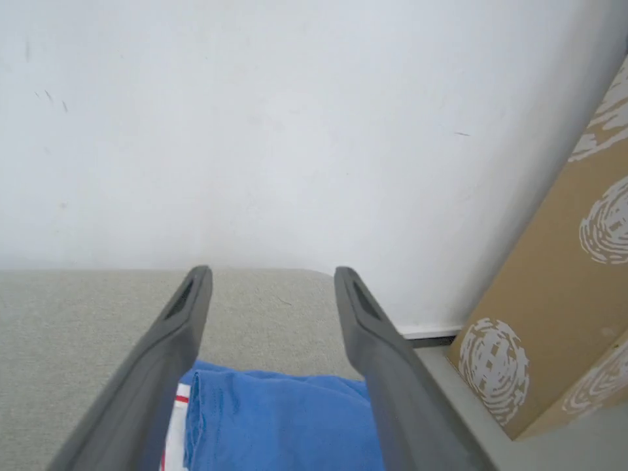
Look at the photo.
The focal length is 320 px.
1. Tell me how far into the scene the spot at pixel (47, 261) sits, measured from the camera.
Approximately 19.6 inches.
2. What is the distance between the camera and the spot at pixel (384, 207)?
Approximately 26.1 inches.
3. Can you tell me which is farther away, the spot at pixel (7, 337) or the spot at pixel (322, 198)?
The spot at pixel (322, 198).
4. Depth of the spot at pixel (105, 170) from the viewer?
Approximately 17.9 inches.
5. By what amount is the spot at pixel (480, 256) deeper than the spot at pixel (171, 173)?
Approximately 13.5 inches.
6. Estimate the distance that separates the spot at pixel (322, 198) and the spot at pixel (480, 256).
Approximately 18.3 inches.
